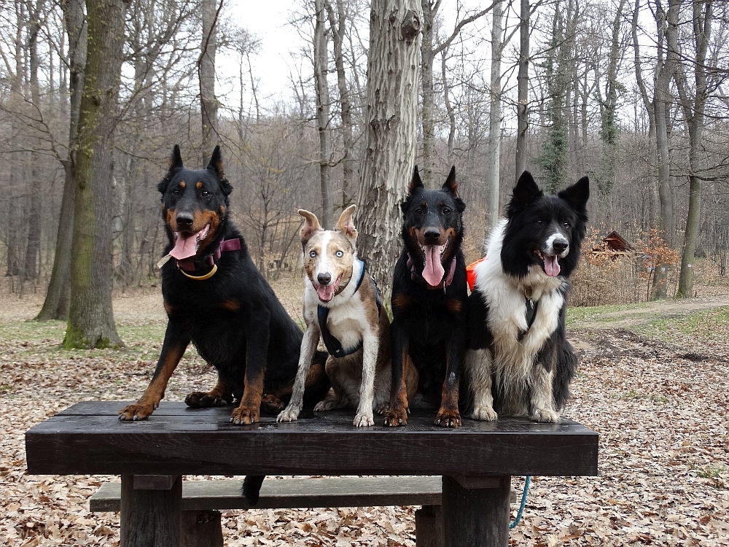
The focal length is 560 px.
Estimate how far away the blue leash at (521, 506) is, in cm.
357.2
